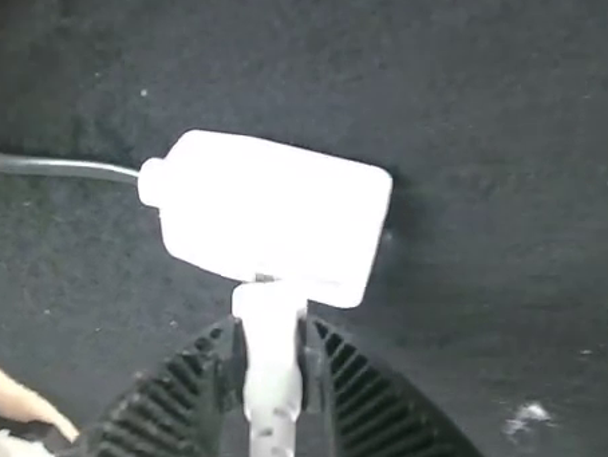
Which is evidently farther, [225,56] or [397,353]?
[397,353]

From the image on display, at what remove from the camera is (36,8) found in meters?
0.140

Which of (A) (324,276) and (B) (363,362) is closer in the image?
(B) (363,362)

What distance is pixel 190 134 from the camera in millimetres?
146

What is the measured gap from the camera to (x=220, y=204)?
14.3 cm

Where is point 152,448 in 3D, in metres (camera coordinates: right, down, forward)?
(-0.023, 0.034, 0.092)

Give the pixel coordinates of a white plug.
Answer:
(271, 378)

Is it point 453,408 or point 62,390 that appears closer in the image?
point 453,408

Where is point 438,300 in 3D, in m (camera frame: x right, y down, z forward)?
(0.035, 0.019, 0.156)

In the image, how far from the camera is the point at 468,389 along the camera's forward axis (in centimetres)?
16.8

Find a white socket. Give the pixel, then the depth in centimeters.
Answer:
(273,216), 14.0 centimeters

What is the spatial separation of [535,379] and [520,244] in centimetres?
4.3

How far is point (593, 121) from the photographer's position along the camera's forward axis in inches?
4.95

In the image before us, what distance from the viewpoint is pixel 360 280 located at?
0.465 ft

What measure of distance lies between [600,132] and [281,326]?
0.254 ft

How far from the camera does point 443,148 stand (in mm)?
135

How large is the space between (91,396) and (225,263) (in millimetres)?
93

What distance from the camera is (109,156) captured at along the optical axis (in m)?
0.156

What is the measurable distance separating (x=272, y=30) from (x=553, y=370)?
0.110 m
